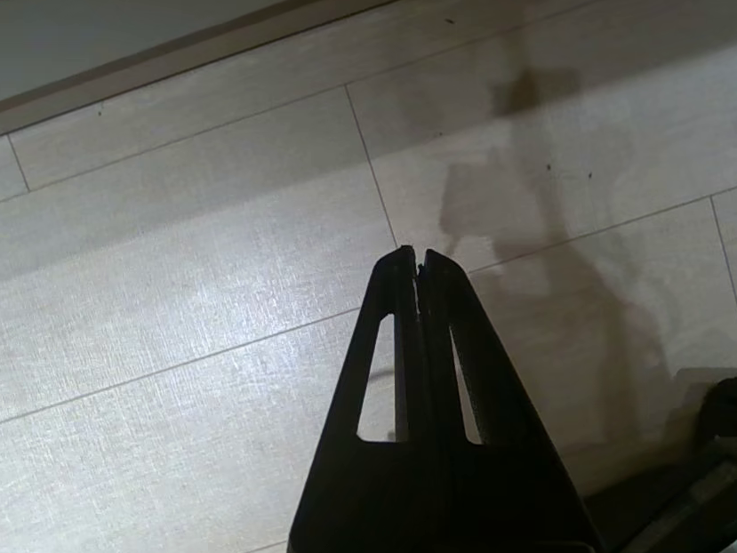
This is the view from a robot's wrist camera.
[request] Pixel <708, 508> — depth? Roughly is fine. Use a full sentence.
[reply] The z-distance from the camera to pixel <708, 508> is 0.32 m.
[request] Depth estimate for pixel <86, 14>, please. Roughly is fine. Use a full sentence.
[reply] The scene depth at pixel <86, 14> is 0.44 m.
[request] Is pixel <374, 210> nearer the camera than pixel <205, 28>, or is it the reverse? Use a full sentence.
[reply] Of pixel <374, 210> and pixel <205, 28>, the one in front from the camera's view is pixel <205, 28>.
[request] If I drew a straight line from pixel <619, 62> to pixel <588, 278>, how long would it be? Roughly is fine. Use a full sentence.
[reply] From pixel <619, 62> to pixel <588, 278> it is 0.19 m.
